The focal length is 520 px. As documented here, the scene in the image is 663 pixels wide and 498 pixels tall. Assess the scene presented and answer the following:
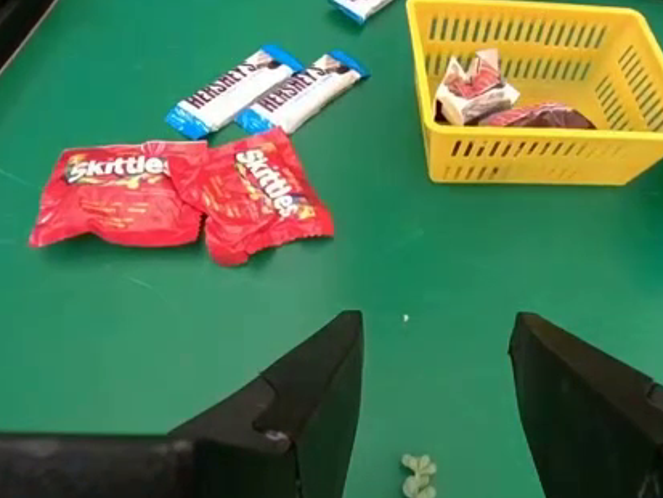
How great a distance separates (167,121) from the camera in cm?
31.8

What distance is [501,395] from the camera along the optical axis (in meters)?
0.239

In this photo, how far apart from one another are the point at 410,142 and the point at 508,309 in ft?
0.396

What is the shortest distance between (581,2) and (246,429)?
463 millimetres

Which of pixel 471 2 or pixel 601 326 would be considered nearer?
pixel 601 326

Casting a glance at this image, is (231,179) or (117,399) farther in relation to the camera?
(231,179)

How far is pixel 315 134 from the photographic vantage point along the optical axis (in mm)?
321

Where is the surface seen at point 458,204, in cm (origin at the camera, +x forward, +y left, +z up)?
(29.6, -7.4, 2.6)

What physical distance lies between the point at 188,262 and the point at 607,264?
0.227 metres

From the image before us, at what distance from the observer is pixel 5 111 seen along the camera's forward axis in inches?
12.74

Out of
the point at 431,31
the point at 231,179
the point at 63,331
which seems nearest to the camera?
the point at 63,331

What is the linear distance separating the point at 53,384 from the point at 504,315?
0.214m

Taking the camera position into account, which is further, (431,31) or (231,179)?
(431,31)

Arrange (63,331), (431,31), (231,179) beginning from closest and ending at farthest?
(63,331), (231,179), (431,31)

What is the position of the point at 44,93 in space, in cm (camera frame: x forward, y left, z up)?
(33.2, 17.5, 9.5)

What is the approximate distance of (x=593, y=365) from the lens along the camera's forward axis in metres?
0.076

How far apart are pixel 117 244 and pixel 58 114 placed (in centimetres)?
10.5

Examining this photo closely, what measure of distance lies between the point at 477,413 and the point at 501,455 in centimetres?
2.0

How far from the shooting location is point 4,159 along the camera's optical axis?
1.000ft

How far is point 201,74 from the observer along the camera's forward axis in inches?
13.57

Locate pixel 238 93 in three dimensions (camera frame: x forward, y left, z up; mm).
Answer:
(329, 57, 96)

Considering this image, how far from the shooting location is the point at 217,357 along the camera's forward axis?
0.811 feet

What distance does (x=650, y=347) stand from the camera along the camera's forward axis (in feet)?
0.830
